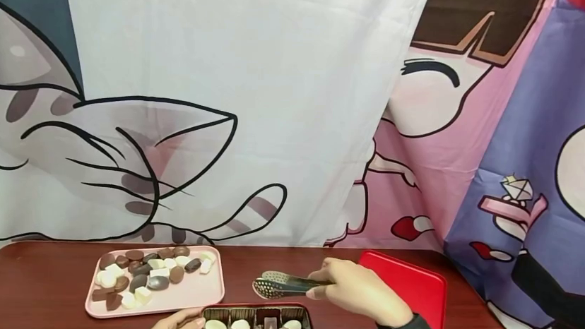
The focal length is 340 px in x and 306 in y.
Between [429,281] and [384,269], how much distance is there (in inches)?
3.82

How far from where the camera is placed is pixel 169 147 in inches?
23.13

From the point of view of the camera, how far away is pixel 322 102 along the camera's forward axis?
0.584 meters

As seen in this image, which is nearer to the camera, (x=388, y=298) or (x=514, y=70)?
(x=388, y=298)

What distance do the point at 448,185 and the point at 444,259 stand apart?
274mm

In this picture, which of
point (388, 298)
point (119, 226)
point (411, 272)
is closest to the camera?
point (388, 298)

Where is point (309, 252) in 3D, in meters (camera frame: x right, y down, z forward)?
(0.040, 0.235, 0.793)

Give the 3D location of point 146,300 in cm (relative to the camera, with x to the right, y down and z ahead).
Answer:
(-26.4, 27.3, 57.0)

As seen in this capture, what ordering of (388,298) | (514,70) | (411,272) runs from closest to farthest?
(388,298) → (514,70) → (411,272)

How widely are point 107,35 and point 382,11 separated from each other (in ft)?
1.312

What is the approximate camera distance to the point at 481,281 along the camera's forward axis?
0.758 meters

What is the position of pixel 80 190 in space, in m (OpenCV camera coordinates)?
(-0.413, 0.056, 0.626)

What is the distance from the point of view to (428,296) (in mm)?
689

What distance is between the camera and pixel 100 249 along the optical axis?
2.197 ft

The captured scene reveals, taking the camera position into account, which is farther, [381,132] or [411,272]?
[411,272]

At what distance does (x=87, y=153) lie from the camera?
1.907ft

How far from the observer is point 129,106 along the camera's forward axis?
54.3 centimetres

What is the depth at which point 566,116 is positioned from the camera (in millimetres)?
556

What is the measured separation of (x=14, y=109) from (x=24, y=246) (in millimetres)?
347

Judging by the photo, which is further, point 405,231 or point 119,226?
point 405,231

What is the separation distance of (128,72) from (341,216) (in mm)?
516

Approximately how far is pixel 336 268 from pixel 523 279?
40.4 cm

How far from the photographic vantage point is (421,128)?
616 millimetres
